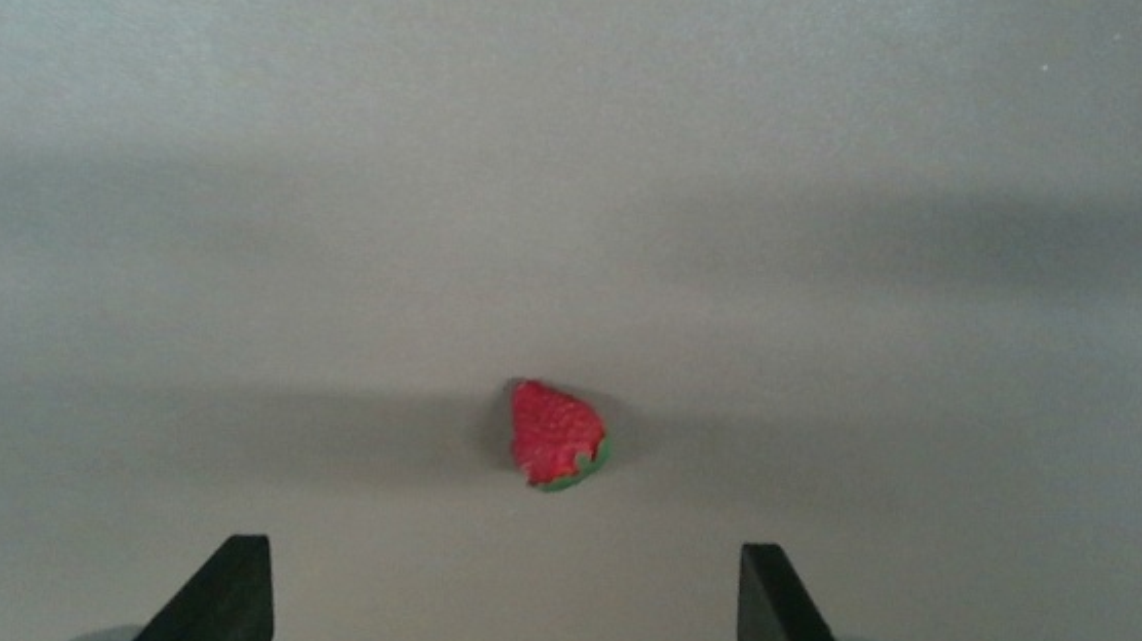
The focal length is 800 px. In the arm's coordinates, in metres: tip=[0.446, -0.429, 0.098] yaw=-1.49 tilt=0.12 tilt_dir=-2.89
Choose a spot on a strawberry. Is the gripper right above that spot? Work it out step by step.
Strawberry: at (561, 446)
Where the gripper would land: (518, 422)
Offset right in the picture ≈ 0.014 m
Offset up in the picture ≈ -0.006 m
Picture right, in the arm's axes = (cos(yaw), sin(yaw)) = (cos(-1.49), sin(-1.49)) = (0.081, -0.997)
Picture up, in the arm's axes = (-sin(yaw), cos(yaw)) = (0.997, 0.081)
Move = offset right × picture right + offset up × picture up = 0.014 × (0.081, -0.997) + (-0.006) × (0.997, 0.081) = (-0.005, -0.014) m
New position = tip + move = (0.446, -0.429) + (-0.005, -0.014) = (0.441, -0.443) m
Distance to move = √((-0.005)² + (-0.014)²) = 0.015 m
Lined up (within 0.02 m)? 0.015 < 0.02, so yes
